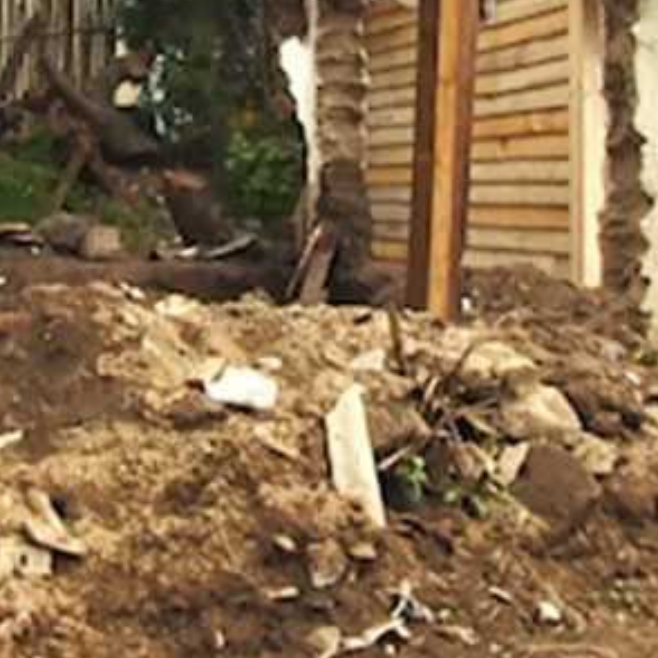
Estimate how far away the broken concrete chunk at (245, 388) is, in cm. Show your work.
Endpoints: (203, 379), (280, 396)
Physical span ≈ 28.3 cm
Apparent span = √((280 − 203)² + (396 − 379)²) = 79 px
Focal length ≈ 1760 px
Depth = focal length × physical span ÷ apparent span = 1760 × 28.3 ÷ 79 = 630.5 cm
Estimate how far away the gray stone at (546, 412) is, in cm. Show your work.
Endpoints: (501, 413), (577, 413)
Physical span ≈ 29.1 cm
Apparent span = 577 − 501 = 76 px
Depth = focal length × physical span ÷ apparent span = 1760 × 29.1 ÷ 76 = 673.9 cm
